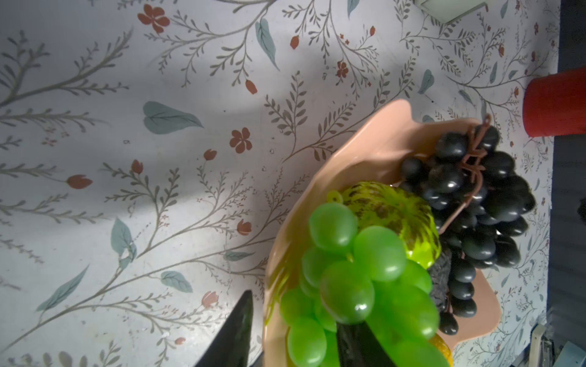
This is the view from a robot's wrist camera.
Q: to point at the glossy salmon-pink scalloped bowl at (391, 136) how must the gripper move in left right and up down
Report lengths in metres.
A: right: 0.063 m, up: 0.054 m
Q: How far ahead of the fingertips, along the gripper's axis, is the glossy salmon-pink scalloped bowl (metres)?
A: 0.067 m
